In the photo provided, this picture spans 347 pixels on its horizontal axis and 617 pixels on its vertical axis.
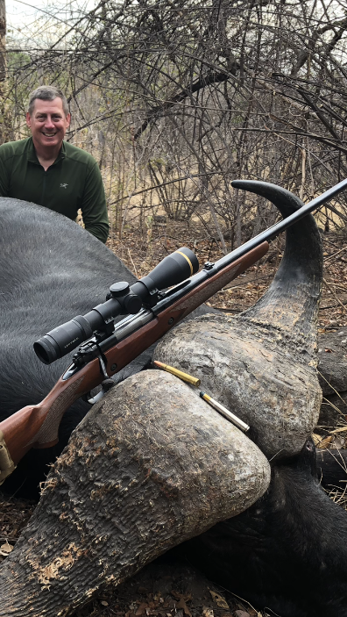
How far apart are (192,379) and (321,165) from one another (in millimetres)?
4518

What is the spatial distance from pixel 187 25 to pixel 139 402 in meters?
5.55

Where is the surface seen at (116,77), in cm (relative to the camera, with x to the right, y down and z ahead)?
(-63, -250, 773)

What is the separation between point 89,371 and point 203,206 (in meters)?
5.63

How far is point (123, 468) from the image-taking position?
2.21 metres

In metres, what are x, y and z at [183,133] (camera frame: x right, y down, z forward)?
(0.10, -1.82, 7.43)

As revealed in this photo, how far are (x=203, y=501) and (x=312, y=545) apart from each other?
57 centimetres

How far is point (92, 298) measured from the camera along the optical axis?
3.52m

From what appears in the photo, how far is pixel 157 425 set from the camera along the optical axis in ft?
7.22

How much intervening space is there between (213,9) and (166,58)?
1.16 meters

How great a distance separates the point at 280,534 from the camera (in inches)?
97.7

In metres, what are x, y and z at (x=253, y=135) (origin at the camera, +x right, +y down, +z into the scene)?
(0.73, -1.58, 6.53)

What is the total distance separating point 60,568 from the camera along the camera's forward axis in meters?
2.20

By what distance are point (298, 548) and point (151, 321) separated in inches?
40.1

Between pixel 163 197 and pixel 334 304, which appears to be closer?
pixel 334 304

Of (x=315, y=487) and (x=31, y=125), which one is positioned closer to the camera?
(x=315, y=487)

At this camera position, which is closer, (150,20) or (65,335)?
(65,335)

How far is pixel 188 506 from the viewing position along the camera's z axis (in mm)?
2177

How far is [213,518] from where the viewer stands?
7.34 ft

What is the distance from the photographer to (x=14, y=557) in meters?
2.27

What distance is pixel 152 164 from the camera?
804cm

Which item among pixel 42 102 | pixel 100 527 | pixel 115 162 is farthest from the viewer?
pixel 115 162

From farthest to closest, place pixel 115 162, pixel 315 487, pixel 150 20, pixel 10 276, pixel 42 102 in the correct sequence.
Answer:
pixel 115 162 → pixel 150 20 → pixel 42 102 → pixel 10 276 → pixel 315 487
